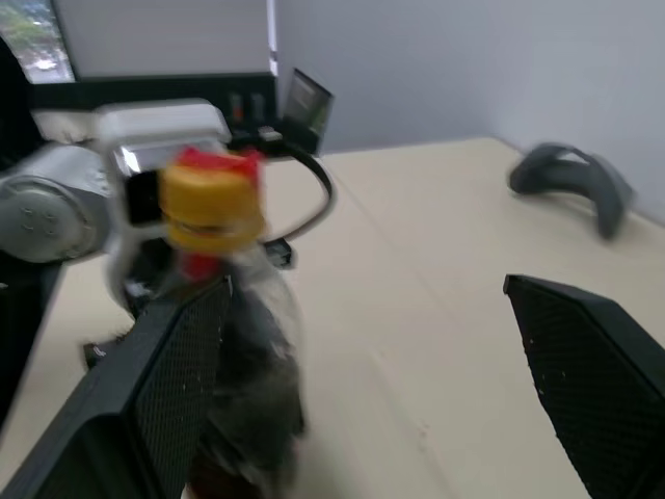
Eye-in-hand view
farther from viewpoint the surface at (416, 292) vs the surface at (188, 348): The surface at (416, 292)
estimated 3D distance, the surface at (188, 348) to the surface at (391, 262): 0.417 metres
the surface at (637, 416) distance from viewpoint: 0.061 metres
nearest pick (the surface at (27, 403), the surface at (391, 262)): The surface at (27, 403)
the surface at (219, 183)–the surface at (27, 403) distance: 0.330 metres
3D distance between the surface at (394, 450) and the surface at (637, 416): 0.256 metres
